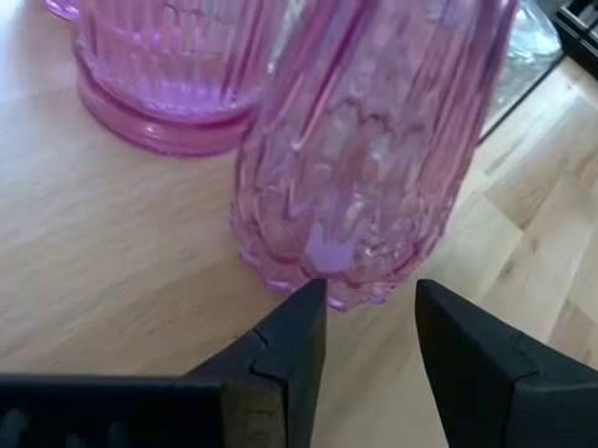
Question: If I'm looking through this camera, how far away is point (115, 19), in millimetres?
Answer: Somewhere near 115mm.

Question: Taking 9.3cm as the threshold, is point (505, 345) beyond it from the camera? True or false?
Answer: False

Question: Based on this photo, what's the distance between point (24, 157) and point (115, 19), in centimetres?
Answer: Straight line: 5.0cm.

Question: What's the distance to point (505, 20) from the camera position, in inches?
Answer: Approximately 3.1in.

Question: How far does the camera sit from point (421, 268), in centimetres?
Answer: The depth is 21.6cm.

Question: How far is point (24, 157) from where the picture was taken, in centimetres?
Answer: Maybe 12.9cm.

